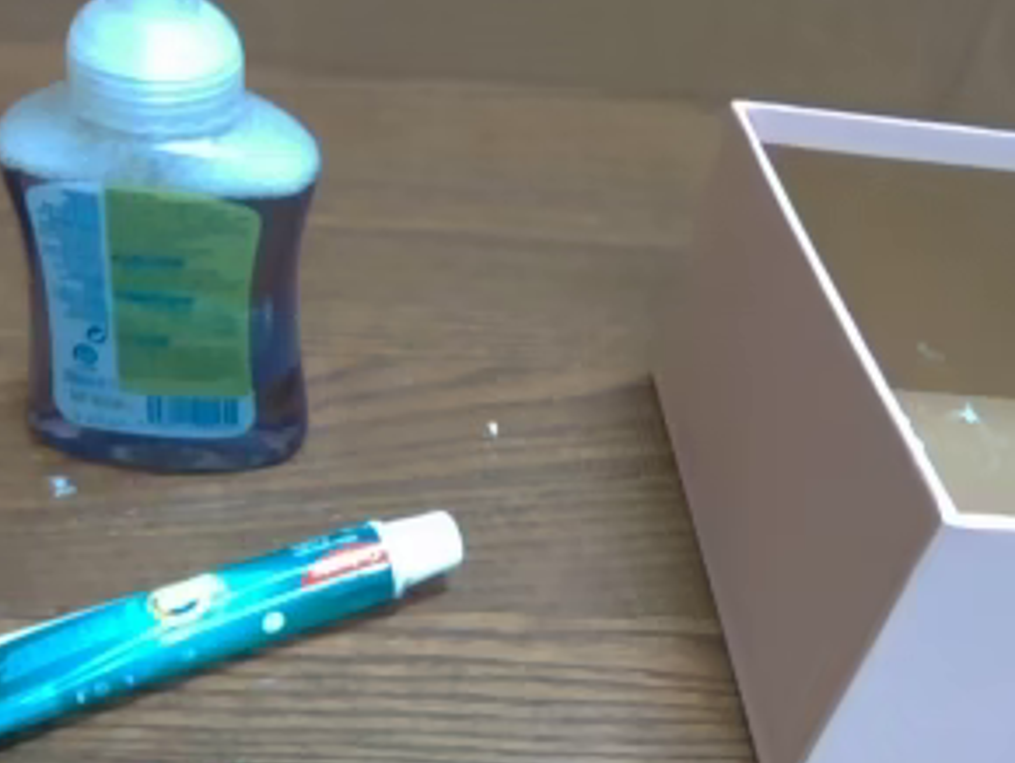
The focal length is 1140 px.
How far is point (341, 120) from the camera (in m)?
0.535
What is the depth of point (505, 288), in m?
0.446
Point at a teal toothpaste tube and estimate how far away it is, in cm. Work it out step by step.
Position in the image: (36, 673)
Edge pixels: (158, 592), (188, 674)
Size in the image = √((188 − 158)² + (674 − 592)²) = 87 px
Physical size ≈ 2.2 cm
Depth = focal length × physical size ÷ size in the image = 1140 × 2.2 ÷ 87 = 28.8 cm
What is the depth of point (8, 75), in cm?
52.6
